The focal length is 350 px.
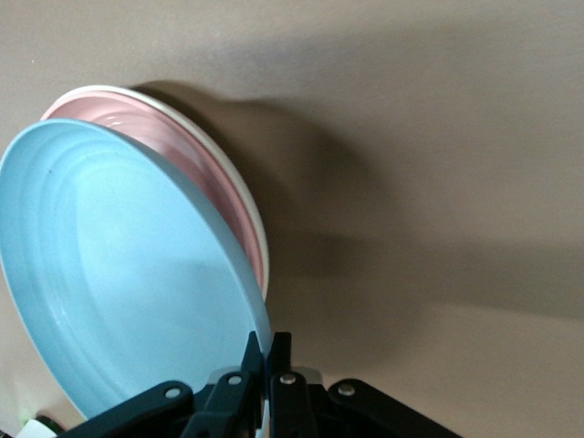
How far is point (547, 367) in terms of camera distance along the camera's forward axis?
0.190m

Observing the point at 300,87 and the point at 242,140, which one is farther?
the point at 242,140

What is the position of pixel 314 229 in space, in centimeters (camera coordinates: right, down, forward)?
(1.2, 0.5, 21.1)

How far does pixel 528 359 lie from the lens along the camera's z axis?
7.57 inches

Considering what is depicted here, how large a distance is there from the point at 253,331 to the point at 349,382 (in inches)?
2.00

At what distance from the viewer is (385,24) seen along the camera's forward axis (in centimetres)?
15.3

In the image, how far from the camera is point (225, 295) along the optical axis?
164 mm

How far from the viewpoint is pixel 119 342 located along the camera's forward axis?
0.216 meters

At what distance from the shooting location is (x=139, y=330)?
20.5 centimetres

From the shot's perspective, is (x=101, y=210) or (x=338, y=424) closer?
(x=338, y=424)

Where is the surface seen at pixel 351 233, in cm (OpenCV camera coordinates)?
(3.3, 0.7, 20.2)

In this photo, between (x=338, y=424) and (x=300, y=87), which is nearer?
(x=338, y=424)

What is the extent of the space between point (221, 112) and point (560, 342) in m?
0.220

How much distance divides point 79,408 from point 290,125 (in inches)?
8.56

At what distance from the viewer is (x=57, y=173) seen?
0.575ft

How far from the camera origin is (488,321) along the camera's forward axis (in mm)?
193

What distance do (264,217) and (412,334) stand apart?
0.385 feet
